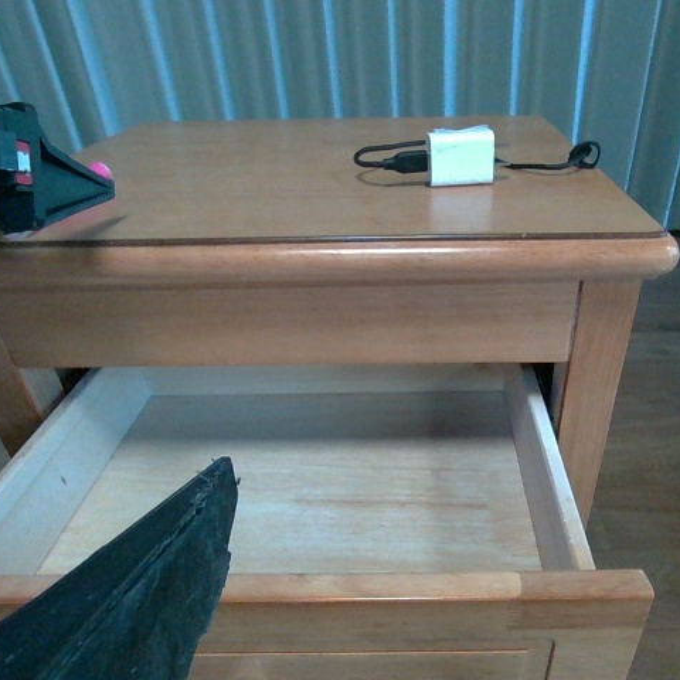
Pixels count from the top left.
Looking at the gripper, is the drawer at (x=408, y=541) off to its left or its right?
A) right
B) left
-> B
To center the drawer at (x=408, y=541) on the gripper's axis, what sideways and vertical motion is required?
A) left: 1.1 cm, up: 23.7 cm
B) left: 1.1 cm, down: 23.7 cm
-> B
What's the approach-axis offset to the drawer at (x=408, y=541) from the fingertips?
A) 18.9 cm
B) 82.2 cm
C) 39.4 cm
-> A
